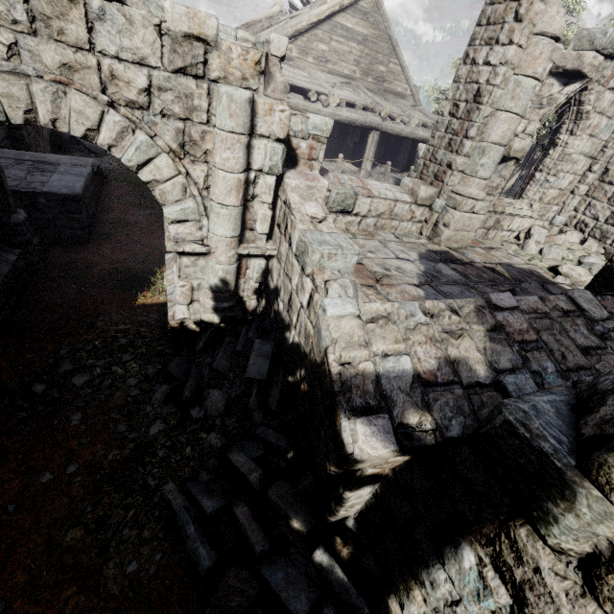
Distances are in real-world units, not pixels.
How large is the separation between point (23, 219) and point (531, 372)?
29.8 ft

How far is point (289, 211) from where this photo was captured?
5.02 metres

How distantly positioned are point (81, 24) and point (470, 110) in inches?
279

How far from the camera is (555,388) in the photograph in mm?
2029

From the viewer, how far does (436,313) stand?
2920 mm

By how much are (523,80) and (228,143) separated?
6198mm

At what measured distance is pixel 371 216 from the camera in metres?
7.45

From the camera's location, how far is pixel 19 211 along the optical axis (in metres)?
6.56

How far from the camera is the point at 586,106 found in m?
7.81

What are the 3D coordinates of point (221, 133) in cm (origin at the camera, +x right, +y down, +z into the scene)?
(-118, -238, 422)

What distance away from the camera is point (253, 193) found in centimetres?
502

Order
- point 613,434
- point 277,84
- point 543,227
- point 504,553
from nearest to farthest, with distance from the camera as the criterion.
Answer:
point 613,434 → point 504,553 → point 277,84 → point 543,227

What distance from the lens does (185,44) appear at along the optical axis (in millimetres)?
3672

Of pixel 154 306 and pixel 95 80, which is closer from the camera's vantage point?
pixel 95 80

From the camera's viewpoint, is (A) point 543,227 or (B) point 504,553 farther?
(A) point 543,227

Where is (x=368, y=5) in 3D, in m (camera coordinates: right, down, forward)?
(2.39, -11.66, 11.86)

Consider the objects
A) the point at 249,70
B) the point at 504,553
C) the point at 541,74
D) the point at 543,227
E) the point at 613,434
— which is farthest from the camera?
the point at 543,227

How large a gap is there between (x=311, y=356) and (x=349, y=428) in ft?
4.06

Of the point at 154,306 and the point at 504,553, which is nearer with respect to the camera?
the point at 504,553

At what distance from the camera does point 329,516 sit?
10.3 ft

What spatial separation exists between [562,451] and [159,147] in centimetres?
514

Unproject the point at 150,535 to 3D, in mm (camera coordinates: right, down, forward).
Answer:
(-1757, 2563, 3439)

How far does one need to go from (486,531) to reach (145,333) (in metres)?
5.99
